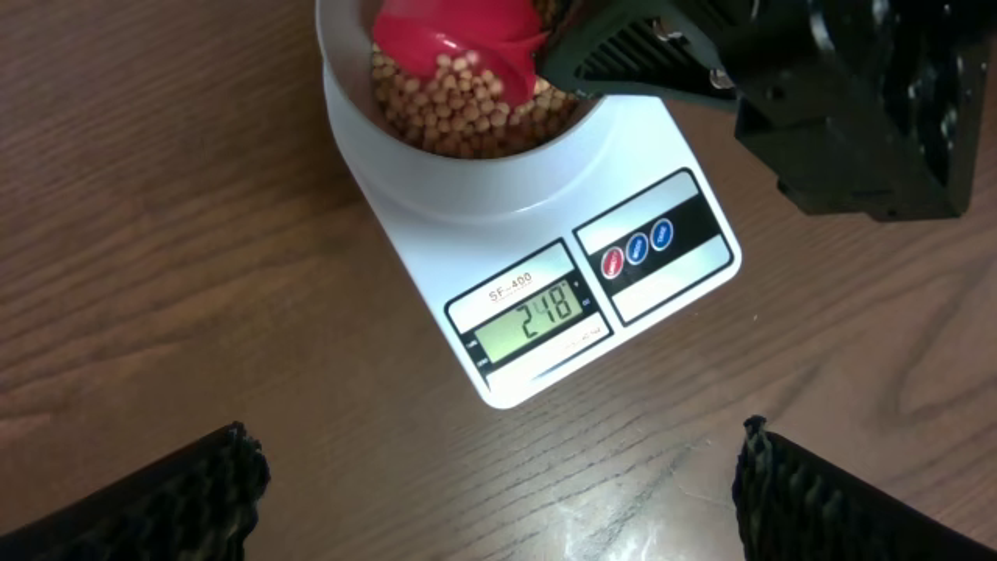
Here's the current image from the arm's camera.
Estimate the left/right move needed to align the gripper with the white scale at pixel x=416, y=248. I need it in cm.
Left: 4.0 cm.

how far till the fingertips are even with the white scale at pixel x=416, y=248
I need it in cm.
15.5 cm.

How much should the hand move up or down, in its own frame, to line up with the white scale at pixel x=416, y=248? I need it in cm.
Down: 2.0 cm.

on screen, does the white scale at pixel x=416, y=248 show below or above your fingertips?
Above.

